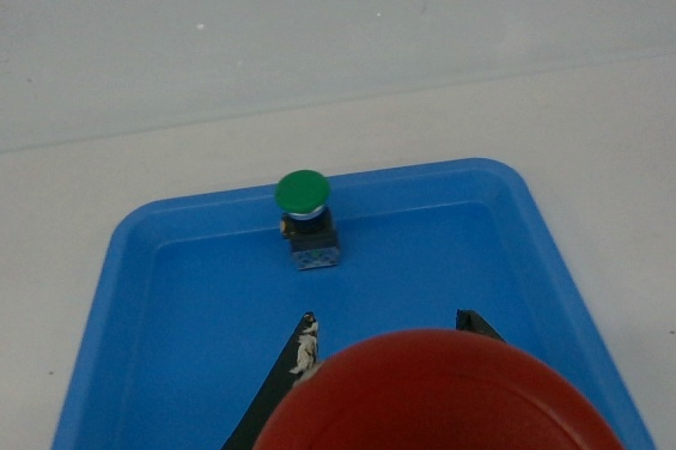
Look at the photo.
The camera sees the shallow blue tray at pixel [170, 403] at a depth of 12.6 inches.
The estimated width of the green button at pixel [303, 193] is 1.4 inches.
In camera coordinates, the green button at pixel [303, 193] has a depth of 12.9 inches.
